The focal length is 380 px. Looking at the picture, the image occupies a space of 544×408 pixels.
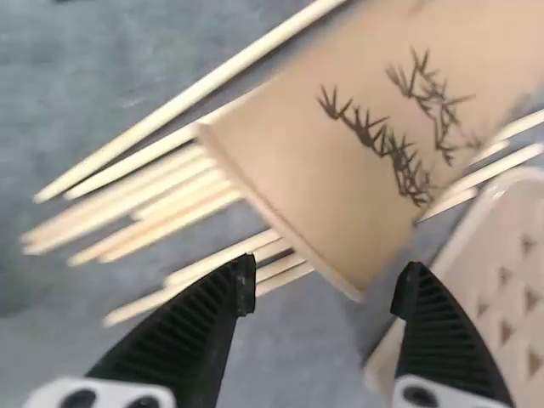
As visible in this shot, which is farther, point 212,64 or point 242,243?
point 242,243

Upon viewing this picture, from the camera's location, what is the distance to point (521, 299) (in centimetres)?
15.0

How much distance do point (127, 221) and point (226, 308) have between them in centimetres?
7.8

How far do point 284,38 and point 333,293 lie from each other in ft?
0.406

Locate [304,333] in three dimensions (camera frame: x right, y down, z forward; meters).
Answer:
(0.013, 0.069, 0.205)

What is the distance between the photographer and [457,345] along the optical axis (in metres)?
0.088

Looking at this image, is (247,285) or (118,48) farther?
(118,48)

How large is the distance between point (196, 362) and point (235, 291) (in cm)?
3.3

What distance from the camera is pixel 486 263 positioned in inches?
6.75

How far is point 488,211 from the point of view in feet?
0.592

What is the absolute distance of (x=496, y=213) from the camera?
176mm

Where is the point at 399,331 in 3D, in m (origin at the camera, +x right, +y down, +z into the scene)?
(0.064, 0.068, 0.206)

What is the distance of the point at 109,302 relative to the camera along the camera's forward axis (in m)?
0.180

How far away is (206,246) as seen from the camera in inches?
6.95

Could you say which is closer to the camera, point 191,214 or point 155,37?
point 155,37

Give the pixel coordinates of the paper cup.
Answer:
(357, 161)

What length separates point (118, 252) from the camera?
0.559 ft

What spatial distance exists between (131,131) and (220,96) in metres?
0.038
